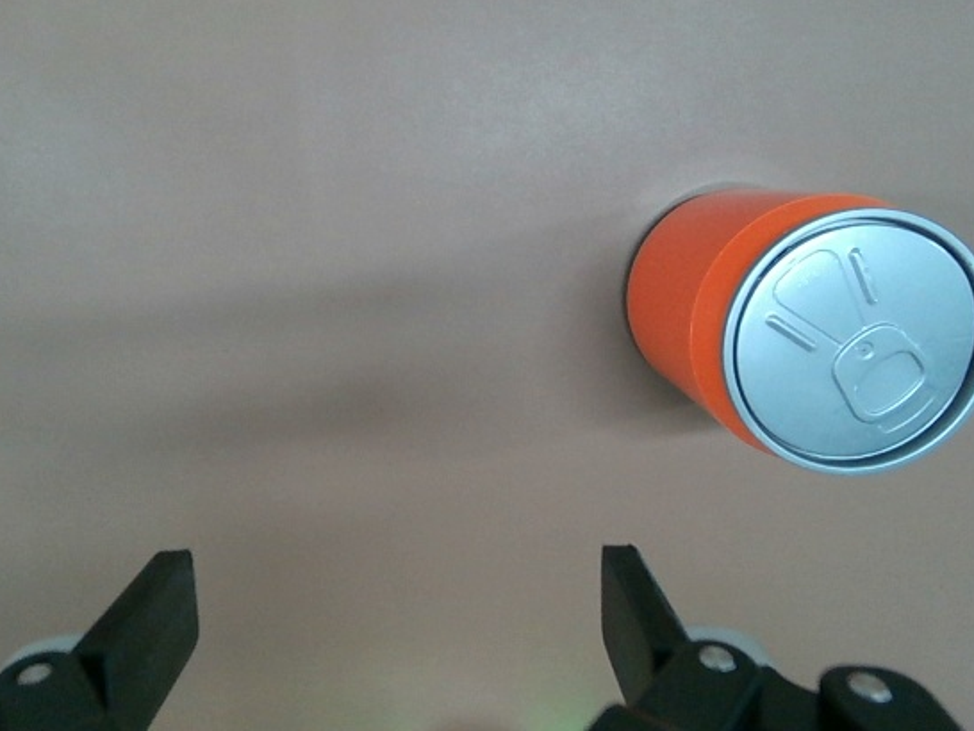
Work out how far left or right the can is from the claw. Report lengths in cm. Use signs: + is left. -24.2
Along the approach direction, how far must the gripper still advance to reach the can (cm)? 25.0
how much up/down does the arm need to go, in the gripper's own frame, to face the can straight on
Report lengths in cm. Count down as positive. -2.1
